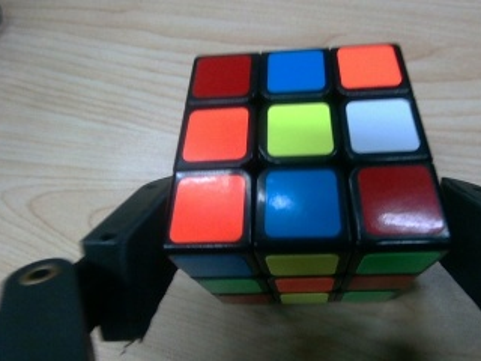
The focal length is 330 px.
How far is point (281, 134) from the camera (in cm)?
6.5
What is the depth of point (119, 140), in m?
0.150
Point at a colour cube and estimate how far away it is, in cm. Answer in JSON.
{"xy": [308, 224], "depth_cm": 5.7}
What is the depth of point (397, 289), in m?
0.081
